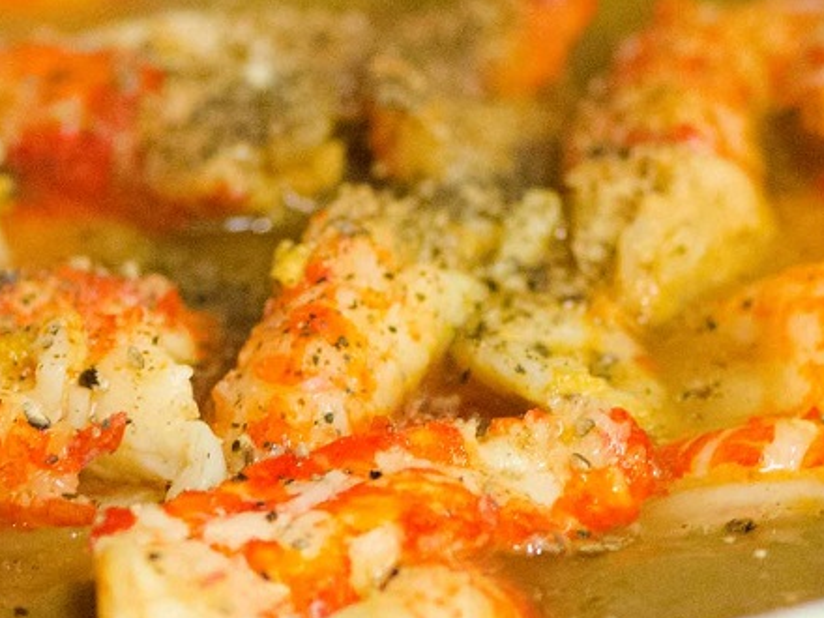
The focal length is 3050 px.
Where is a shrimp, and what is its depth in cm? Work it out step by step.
Location: (347, 534)
Opposite edges: (100, 615), (643, 435)
Span in pixels = √((643 − 100)² + (615 − 435)²) = 572 px
True span ≈ 5.0 cm
Distance = focal length × true span / span in pixels = 3050 × 5.0 / 572 = 26.7 cm
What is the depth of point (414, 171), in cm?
33.0
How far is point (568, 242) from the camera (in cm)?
32.0
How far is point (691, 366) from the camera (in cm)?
30.4
